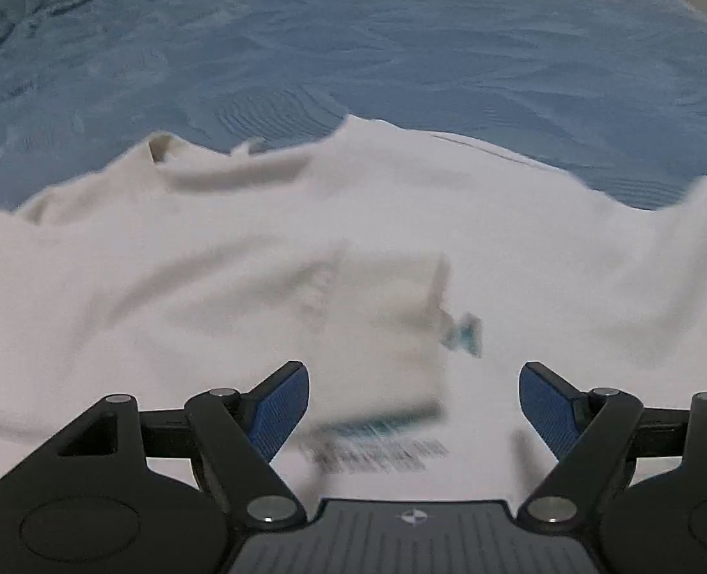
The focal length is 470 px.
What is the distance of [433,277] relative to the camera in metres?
0.214

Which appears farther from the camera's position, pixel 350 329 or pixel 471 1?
pixel 471 1

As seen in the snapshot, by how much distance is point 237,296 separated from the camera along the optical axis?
0.224 metres

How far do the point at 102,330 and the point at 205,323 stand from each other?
61 millimetres

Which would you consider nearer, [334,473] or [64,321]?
[334,473]

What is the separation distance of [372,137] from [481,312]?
0.142m

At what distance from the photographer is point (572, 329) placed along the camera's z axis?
18.3cm

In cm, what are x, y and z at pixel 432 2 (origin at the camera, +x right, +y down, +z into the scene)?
(11.6, -45.4, 65.8)

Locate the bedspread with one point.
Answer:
[475, 54]

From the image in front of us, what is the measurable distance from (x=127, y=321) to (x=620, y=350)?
0.229 meters

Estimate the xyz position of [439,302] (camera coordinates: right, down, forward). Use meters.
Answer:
(0.037, 0.007, 0.204)

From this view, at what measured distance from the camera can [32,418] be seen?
191mm

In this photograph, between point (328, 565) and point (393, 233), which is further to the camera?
point (393, 233)

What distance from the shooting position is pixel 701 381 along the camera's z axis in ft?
0.500

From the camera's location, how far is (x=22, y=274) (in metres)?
0.250

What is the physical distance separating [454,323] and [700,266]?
0.404 ft

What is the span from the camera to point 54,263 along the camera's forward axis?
0.257 metres

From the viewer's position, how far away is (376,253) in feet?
0.751
